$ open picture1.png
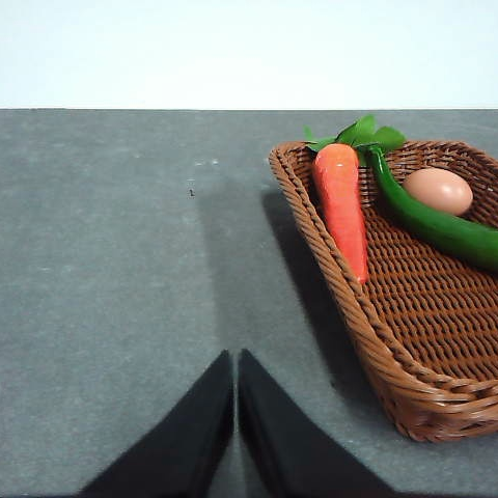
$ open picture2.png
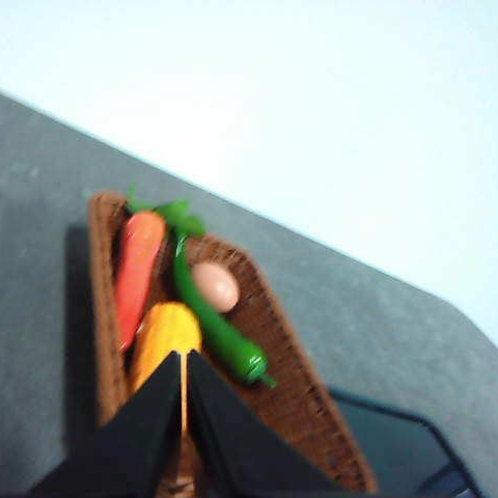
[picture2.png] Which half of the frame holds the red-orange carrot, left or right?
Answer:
Left.
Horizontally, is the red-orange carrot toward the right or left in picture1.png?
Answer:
Right.
